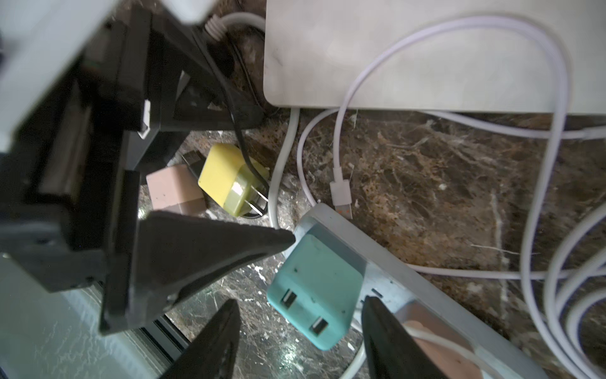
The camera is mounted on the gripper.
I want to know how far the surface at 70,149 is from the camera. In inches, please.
2.7 inches.

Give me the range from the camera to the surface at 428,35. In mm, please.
118 millimetres.

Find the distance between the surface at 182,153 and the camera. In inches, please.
8.2 inches.

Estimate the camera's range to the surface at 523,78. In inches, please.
4.3 inches.

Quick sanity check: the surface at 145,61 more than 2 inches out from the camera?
Yes.

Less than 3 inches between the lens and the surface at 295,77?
No.

